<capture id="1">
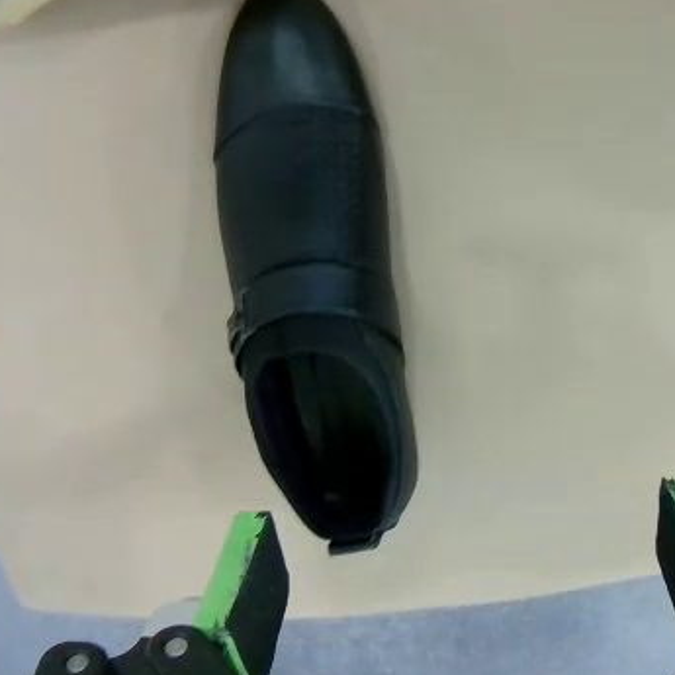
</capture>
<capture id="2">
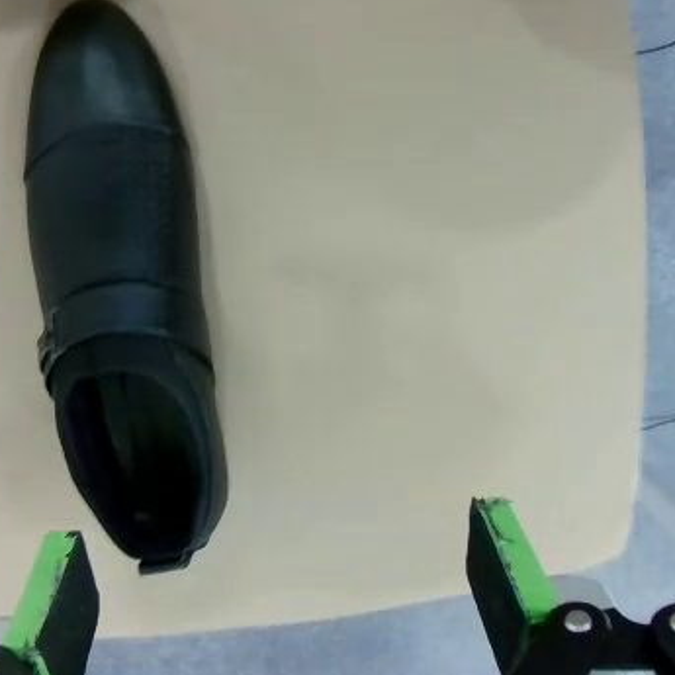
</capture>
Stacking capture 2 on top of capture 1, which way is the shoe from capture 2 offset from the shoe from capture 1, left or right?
left
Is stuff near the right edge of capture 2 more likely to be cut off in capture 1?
yes
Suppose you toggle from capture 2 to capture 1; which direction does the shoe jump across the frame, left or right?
right
